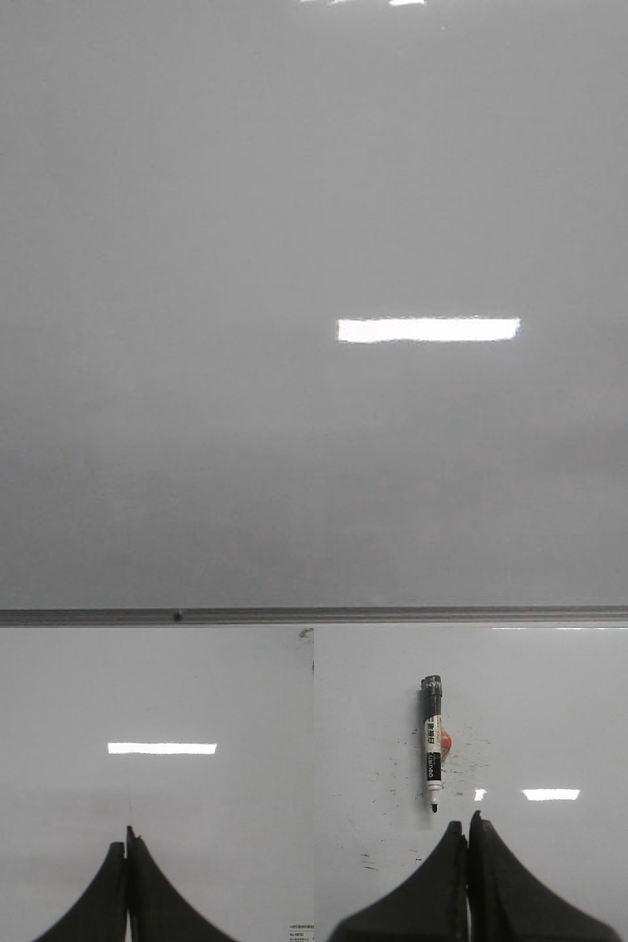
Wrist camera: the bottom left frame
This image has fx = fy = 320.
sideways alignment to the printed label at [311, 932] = Right by 16.3 centimetres
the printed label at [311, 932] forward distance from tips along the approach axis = 12.4 centimetres
